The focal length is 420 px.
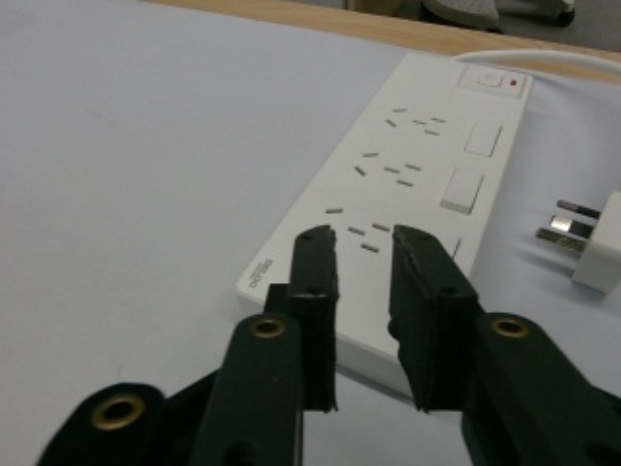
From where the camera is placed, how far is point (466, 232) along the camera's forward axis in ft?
0.60

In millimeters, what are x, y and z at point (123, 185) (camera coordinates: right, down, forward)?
(-111, -28, 254)

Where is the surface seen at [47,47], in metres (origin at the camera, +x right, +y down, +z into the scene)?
(-0.235, -0.166, 0.383)

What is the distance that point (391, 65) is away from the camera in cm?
32.3

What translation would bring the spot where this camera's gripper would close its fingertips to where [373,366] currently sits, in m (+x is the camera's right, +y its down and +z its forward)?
(0.011, 0.044, 0.046)

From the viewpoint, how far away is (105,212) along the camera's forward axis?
240 mm

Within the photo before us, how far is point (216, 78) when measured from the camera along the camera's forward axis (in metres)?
0.33

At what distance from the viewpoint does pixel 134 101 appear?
313mm

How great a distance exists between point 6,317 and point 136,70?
0.22 m

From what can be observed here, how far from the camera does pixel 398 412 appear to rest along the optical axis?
159 mm

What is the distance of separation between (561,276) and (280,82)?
9.07 inches

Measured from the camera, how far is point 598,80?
0.29 meters

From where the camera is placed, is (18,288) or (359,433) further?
(18,288)

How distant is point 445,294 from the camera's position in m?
0.07

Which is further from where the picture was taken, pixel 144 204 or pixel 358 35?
pixel 358 35

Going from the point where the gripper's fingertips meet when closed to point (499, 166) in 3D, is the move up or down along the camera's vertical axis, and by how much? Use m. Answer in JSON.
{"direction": "up", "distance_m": 0.040}

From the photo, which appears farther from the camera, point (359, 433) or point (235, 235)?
point (235, 235)

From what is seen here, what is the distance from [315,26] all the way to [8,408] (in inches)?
15.42

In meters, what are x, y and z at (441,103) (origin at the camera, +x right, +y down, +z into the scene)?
(0.077, -0.076, 0.244)

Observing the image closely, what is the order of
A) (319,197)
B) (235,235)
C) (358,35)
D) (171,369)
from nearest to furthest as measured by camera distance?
1. (171,369)
2. (319,197)
3. (235,235)
4. (358,35)

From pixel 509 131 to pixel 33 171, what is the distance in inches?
11.20

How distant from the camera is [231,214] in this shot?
233 millimetres

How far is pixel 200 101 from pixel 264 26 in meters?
0.12

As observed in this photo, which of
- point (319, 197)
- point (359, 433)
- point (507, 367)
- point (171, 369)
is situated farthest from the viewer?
point (319, 197)

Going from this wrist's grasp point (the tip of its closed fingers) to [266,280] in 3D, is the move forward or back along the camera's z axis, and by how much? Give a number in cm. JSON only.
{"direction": "forward", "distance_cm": 6.1}

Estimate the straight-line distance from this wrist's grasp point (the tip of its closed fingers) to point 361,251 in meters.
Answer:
0.07

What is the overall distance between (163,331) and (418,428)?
0.11 m
